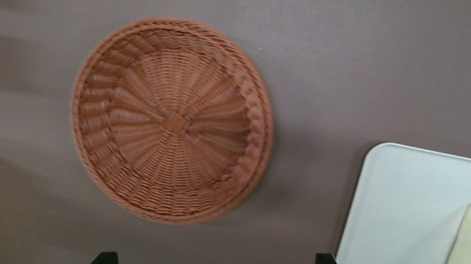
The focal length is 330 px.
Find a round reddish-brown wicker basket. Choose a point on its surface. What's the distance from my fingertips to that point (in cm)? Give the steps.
Where the fingertips would meet: pixel (219, 257), depth ≈ 16.3 cm
Round reddish-brown wicker basket: pixel (172, 114), depth ≈ 50.1 cm
Forward = object depth - fingertip depth = 50.1 - 16.3 = 33.8 cm
Right of the fingertips ≈ -9.7 cm
Down from the fingertips ≈ -10.8 cm
Total distance = √(forward² + right² + down²) = √(33.8² + (-9.7)² + (-10.8)²) = 36.8 cm
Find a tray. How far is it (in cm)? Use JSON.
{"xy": [414, 193], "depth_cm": 50.4}
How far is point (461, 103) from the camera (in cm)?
46.8
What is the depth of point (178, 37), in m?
0.45
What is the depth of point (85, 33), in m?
0.50
